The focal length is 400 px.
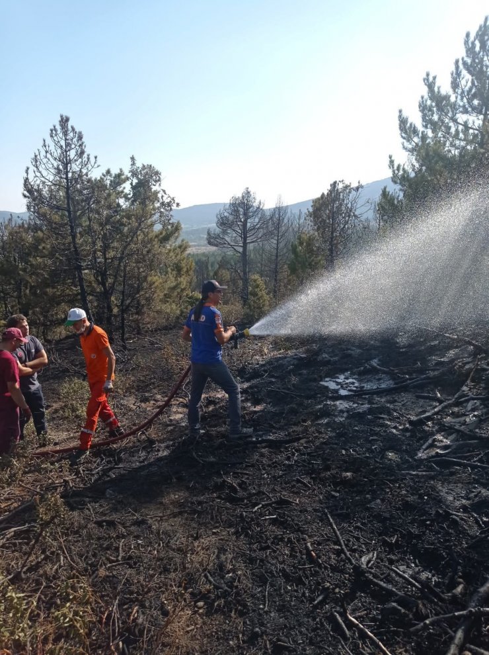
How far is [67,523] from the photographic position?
11.2 feet

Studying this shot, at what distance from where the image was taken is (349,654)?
2186 mm

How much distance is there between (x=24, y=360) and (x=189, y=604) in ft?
11.1

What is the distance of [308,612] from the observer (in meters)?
2.52

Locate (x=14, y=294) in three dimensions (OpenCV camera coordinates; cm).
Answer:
(-1021, -148, 1752)

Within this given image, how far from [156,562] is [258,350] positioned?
750 cm

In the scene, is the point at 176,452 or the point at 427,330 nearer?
the point at 176,452

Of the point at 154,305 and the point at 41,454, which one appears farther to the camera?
the point at 154,305

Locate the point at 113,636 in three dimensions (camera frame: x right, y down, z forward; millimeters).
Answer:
(-799, 1887, 2420)

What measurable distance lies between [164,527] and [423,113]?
1582 centimetres

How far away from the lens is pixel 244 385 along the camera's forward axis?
7582 millimetres

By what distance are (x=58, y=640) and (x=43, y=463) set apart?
92.0 inches

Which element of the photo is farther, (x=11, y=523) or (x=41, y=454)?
(x=41, y=454)

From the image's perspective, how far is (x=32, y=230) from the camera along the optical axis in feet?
48.1

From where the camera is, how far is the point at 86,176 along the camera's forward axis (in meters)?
12.4

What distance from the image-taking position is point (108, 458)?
188 inches

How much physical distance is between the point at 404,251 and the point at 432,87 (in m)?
6.48

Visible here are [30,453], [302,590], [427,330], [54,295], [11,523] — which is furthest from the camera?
[54,295]

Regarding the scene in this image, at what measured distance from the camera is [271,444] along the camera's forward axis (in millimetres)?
4883

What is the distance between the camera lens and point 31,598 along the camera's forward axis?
106 inches

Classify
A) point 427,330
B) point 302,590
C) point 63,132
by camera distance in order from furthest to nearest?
point 63,132, point 427,330, point 302,590

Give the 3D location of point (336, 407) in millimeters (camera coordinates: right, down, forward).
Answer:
(1386, 1197, 5941)

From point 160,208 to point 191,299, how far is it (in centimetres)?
454
